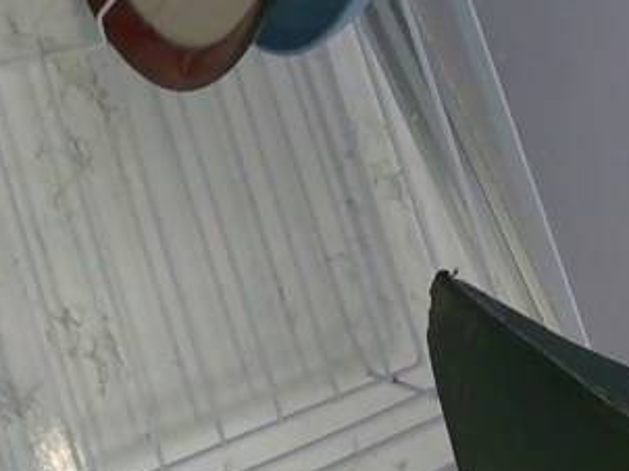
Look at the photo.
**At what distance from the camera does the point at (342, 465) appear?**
41.8 centimeters.

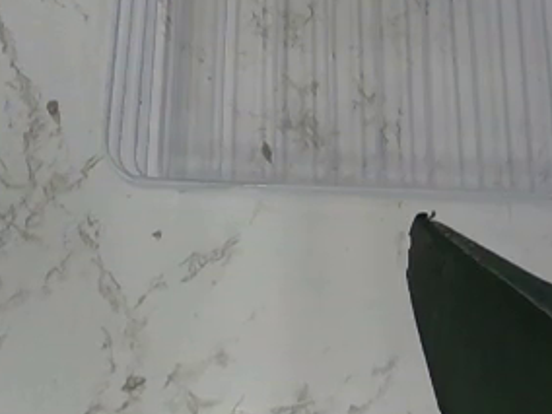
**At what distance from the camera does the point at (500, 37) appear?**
49.0 centimeters.

